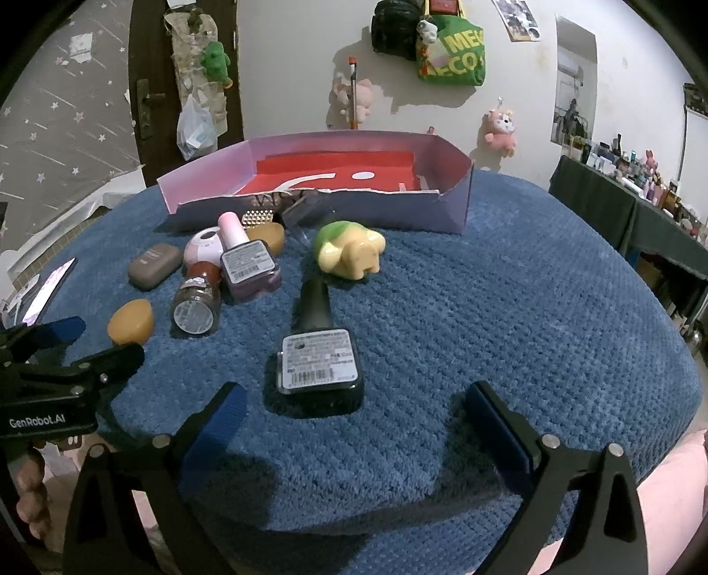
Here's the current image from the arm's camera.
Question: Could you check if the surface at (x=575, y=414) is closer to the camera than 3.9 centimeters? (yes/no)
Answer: No

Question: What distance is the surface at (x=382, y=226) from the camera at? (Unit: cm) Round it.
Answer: 23 centimeters

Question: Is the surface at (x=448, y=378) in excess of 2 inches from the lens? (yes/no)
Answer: Yes

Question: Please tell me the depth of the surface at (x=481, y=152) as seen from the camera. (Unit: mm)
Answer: 1162 millimeters

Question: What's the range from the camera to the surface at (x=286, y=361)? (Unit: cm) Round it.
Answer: 11 centimeters

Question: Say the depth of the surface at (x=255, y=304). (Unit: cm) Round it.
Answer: 16 centimeters

